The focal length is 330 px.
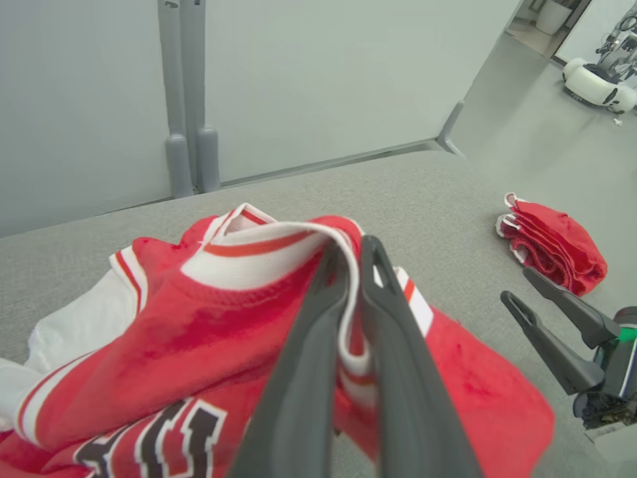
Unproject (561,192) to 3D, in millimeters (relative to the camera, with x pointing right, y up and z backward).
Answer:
(1148, 221, -1414)

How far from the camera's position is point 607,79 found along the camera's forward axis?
220.2cm

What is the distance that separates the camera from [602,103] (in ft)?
7.237

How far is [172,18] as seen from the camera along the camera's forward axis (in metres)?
0.478

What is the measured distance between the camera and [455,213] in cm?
48.0

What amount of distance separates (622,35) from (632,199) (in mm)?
1651

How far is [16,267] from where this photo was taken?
0.277 meters

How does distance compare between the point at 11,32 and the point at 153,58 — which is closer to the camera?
the point at 11,32

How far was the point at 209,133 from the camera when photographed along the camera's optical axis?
2.142 feet

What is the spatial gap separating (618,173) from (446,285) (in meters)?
2.094

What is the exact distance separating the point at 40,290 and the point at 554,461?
463 mm

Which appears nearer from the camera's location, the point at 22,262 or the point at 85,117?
the point at 22,262

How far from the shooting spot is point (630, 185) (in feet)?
5.290

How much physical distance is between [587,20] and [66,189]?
390.5 centimetres

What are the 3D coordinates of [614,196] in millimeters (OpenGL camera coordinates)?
(1506, 213, -1482)

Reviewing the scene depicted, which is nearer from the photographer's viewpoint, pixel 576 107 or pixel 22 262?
pixel 22 262

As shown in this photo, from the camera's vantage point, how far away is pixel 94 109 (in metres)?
0.525

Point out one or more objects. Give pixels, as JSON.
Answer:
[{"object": "jersey", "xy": [172, 345]}]
